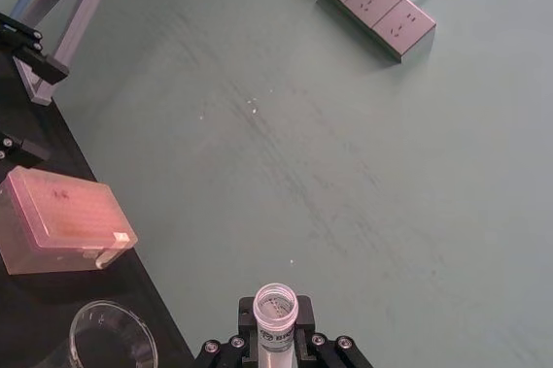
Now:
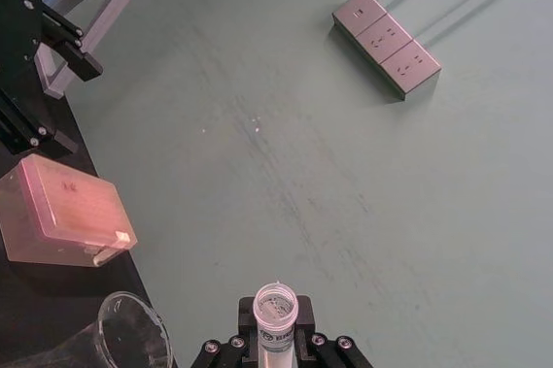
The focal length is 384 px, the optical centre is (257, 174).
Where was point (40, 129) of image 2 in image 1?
[5, 141]
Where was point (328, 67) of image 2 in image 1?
[318, 38]
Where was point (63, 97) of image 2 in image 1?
[52, 103]
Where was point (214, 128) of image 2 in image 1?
[211, 115]
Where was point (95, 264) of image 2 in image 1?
[99, 267]
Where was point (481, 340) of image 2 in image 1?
[501, 298]
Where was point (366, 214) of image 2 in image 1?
[373, 183]
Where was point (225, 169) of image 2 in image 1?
[227, 154]
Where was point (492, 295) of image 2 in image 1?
[508, 252]
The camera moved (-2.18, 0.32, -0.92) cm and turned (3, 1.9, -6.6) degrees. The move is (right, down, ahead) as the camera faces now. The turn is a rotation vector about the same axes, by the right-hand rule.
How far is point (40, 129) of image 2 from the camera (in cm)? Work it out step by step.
Match in image 1: (5, 141)
Lens distortion: small
Without the rotation = (5, 141) rotated by (-3, -1.9, 6.6) degrees = (-8, 131)
Disparity in x = -8 − 40 = -48 px
Pixels from centre = -8 − 257 = -265 px
Depth = (focal length × move right − pixels from centre × move ahead) / disparity = (384 × (-2.18) − (-265) × (-0.92)) / (-48) = (-837.12 − 243.8) / (-48) = -1080.92 / (-48) = 22.5 cm
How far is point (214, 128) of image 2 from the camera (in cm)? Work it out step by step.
Match in image 1: (211, 115)
Lens distortion: small
Without the rotation = (211, 115) rotated by (-3, -1.9, 6.6) degrees = (204, 130)
Disparity in x = 204 − 214 = -10 px
Pixels from centre = 204 − 257 = -53 px
Depth = (focal length × move right − pixels from centre × move ahead) / disparity = (384 × (-2.18) − (-53) × (-0.92)) / (-10) = (-837.12 − 48.76) / (-10) = -885.88 / (-10) = 88.6 cm
